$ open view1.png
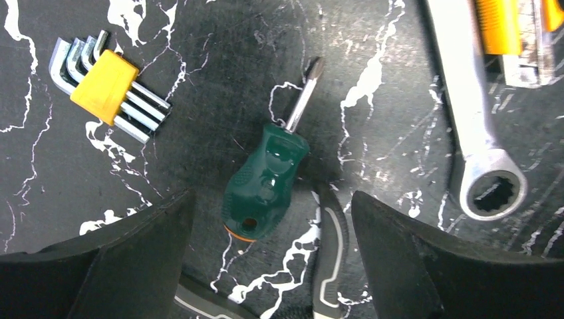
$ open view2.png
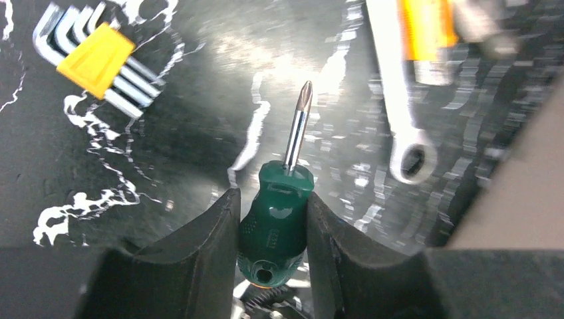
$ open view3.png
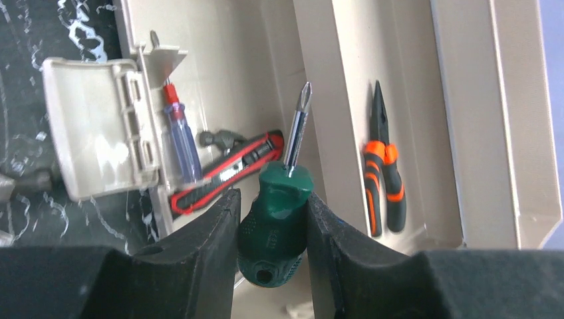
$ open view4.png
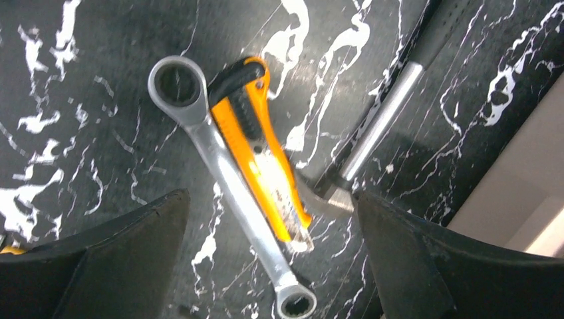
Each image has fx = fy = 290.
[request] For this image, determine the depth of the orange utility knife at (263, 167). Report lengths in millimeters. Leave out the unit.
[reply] 187
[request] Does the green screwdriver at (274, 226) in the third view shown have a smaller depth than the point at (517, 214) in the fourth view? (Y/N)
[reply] Y
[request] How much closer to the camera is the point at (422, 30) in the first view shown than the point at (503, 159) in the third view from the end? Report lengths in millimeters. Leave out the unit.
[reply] 112
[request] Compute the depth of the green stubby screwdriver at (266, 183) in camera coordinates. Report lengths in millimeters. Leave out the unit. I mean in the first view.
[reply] 137
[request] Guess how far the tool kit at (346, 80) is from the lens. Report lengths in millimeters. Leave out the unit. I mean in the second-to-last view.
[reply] 228
